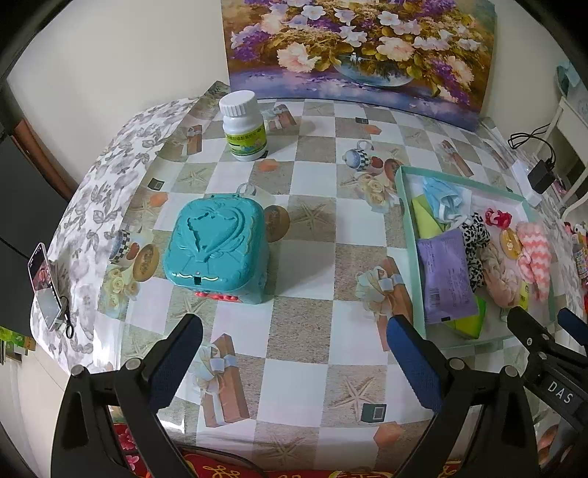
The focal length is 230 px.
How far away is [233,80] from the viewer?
0.382m

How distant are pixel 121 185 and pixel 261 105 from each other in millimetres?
335

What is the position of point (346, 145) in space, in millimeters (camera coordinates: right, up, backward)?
(87, 175, -330)

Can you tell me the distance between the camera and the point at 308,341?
0.700ft

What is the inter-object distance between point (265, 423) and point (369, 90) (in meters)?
0.581

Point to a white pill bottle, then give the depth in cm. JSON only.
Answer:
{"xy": [243, 126], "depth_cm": 26.3}

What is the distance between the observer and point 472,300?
16.7 cm

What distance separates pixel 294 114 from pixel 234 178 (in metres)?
0.192

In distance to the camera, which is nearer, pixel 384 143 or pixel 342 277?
pixel 342 277

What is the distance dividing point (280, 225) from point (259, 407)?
20.7cm

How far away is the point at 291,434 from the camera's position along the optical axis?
169 mm

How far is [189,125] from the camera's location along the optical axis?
369 millimetres

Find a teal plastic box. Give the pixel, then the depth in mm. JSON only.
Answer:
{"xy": [217, 250], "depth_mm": 162}

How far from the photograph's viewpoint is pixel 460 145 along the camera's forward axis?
0.332 m

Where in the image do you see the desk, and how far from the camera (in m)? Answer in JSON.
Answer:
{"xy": [312, 257], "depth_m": 0.253}

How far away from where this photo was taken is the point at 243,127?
264mm

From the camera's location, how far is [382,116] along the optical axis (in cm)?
36.8

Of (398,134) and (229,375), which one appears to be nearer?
(229,375)

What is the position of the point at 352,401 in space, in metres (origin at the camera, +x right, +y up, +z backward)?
(0.058, -0.145, -0.181)

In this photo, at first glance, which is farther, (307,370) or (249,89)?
(249,89)
